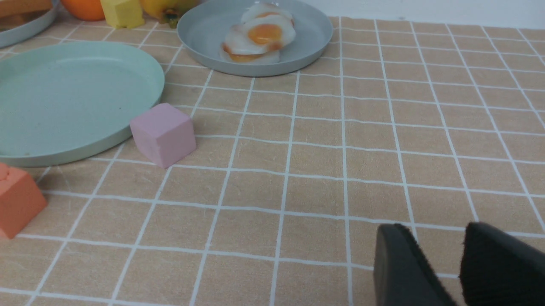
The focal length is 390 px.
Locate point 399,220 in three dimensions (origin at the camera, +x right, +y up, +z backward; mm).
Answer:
(87, -45, -286)

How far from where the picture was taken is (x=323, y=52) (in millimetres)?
474

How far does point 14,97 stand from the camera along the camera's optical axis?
386mm

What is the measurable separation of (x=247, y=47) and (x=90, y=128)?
0.185m

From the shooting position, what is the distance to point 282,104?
39.2 centimetres

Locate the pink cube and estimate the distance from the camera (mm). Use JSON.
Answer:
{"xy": [162, 135], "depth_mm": 301}

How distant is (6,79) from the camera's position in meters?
0.399

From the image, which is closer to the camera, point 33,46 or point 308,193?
point 308,193

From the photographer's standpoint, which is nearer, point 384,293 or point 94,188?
point 384,293

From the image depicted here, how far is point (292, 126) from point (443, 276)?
0.605 feet

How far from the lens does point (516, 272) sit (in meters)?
0.087

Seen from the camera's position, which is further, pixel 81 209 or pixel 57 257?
pixel 81 209

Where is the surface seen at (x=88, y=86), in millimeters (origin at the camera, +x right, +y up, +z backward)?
(-199, 77, -402)

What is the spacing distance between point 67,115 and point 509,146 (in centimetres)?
40.8

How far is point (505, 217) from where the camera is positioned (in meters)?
0.289

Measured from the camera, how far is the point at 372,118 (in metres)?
0.377

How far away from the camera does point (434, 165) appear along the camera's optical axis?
0.329m

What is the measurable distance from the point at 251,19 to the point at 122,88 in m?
0.195
